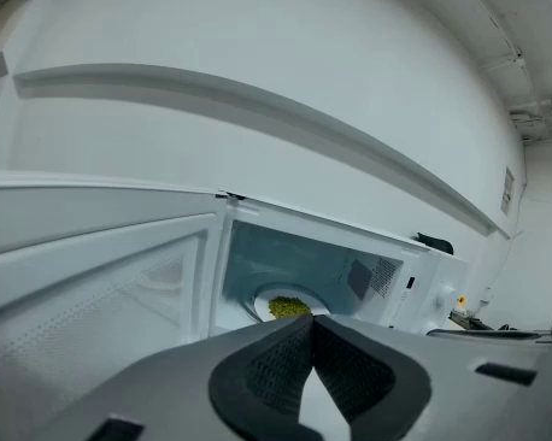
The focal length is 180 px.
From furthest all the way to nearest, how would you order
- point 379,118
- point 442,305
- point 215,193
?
point 379,118, point 442,305, point 215,193

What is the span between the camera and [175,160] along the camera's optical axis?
35.74 inches

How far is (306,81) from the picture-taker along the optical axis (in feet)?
2.547

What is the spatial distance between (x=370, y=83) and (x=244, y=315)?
1215mm

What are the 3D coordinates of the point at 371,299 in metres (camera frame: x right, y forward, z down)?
(0.188, 0.311, 0.160)

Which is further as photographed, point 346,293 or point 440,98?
point 440,98

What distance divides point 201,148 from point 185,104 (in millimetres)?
272

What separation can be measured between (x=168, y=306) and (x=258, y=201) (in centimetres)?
16.0

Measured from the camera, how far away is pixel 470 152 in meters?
0.950

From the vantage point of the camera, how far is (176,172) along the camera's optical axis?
0.917m

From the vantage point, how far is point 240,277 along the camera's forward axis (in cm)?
44.5

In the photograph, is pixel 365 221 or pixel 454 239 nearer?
pixel 365 221

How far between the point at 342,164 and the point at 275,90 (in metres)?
0.548

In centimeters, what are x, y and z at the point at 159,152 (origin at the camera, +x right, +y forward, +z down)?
(-62.1, 89.0, -35.6)

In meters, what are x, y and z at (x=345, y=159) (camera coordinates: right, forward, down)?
(0.404, 1.009, -0.372)

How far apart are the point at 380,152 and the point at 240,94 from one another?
87.9 centimetres

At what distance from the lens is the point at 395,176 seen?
105.7 centimetres

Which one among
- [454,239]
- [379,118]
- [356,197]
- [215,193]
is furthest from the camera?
[454,239]

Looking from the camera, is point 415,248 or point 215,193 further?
point 415,248

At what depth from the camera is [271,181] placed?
3.222 feet

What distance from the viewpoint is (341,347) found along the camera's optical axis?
0.241 ft

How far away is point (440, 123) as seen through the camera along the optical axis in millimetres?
884

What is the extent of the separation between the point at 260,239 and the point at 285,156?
614 millimetres
